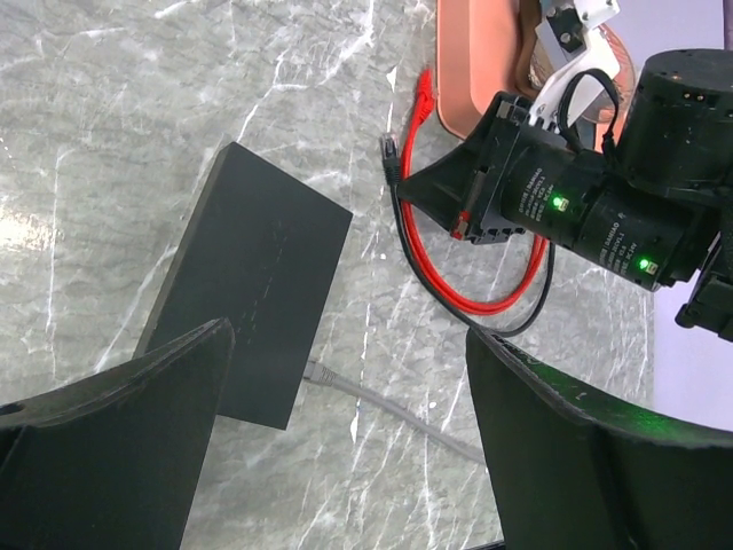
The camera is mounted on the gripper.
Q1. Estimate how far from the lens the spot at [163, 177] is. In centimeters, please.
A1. The camera is separated from the spot at [163, 177] by 27.4 cm.

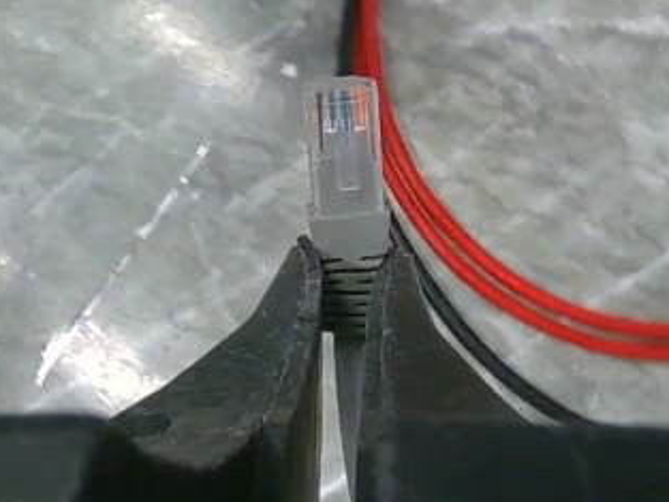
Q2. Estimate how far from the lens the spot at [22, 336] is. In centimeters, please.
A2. The camera is separated from the spot at [22, 336] by 33.4 cm.

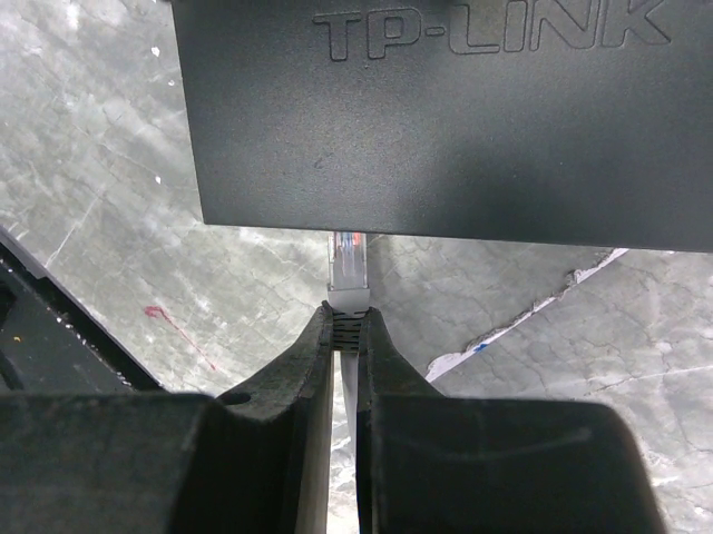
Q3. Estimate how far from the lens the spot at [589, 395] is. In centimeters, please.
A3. The camera is separated from the spot at [589, 395] by 14.6 cm.

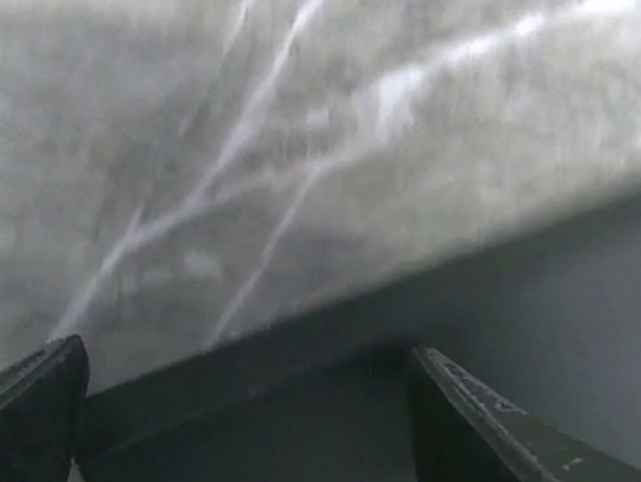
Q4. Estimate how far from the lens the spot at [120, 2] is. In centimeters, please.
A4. The camera is separated from the spot at [120, 2] by 13.8 cm.

